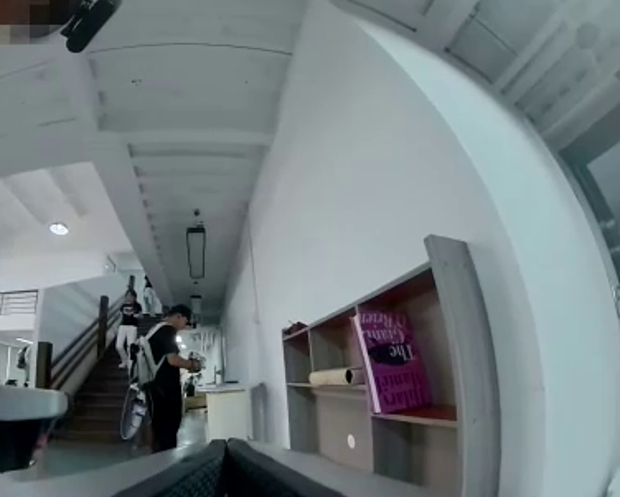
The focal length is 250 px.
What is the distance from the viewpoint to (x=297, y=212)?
1359mm

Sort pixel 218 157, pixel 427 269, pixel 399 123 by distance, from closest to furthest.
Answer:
pixel 427 269, pixel 399 123, pixel 218 157

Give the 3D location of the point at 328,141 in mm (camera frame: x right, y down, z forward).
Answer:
(90, -440, 1073)

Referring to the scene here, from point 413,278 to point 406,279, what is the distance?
0.043 ft

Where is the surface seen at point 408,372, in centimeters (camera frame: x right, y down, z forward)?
(24.0, 26.6, 54.1)

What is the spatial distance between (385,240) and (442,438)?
527mm

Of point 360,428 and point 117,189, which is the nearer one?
point 360,428

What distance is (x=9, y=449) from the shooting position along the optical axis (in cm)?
6.4

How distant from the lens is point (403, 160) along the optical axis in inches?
27.84

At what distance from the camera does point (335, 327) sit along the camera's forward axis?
2.950 ft

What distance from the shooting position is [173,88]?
1.386 meters

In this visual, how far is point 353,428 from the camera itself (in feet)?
2.453

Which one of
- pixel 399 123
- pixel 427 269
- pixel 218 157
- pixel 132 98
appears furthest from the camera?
pixel 218 157

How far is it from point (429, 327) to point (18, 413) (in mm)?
724

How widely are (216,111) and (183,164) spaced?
52.9 cm

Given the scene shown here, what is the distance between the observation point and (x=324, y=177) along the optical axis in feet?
3.648

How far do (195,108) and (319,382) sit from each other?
1786mm

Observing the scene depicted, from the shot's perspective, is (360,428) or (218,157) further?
(218,157)

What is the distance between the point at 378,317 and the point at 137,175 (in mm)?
2155

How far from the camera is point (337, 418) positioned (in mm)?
841

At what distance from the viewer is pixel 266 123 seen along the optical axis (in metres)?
1.737

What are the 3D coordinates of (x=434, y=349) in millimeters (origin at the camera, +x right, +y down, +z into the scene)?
(301, 214, 559)

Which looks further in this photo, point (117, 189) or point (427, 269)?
point (117, 189)
